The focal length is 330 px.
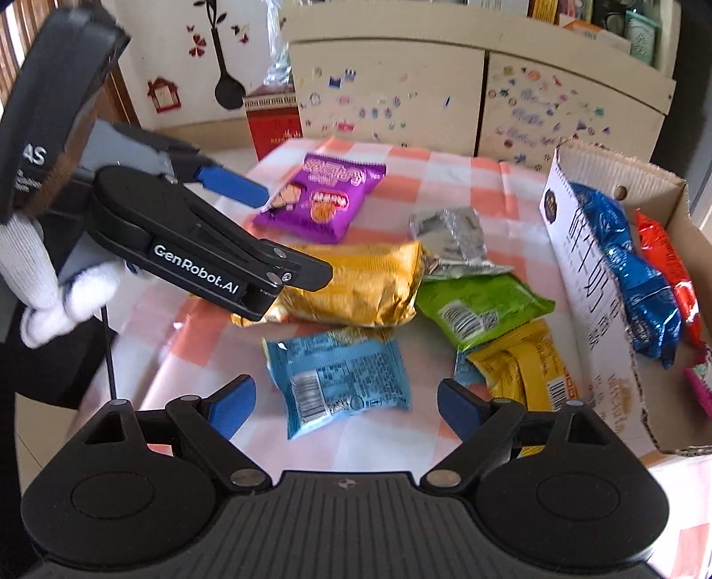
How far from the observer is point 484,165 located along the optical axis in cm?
38.0

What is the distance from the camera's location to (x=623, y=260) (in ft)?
0.552

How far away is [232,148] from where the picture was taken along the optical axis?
1.095 m

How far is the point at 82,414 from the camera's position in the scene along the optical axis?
19.9 cm

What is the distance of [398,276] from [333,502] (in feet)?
0.537

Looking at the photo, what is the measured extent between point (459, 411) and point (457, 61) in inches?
15.86

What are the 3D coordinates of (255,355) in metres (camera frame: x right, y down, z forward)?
(-0.064, 0.036, 0.226)

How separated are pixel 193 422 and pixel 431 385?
15.9 centimetres

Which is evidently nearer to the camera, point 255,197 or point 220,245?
point 220,245

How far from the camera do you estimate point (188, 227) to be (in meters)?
0.107

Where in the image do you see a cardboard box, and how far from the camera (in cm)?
(574, 276), 21.5 cm

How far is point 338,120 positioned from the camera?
1.418 feet

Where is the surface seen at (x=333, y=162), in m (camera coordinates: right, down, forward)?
(-0.012, -0.142, 0.313)

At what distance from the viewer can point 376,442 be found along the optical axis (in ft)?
0.600

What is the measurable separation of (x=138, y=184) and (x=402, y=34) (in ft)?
1.241

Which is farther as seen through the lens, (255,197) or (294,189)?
(294,189)

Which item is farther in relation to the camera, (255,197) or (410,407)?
(255,197)

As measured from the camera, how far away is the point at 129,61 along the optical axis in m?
0.810
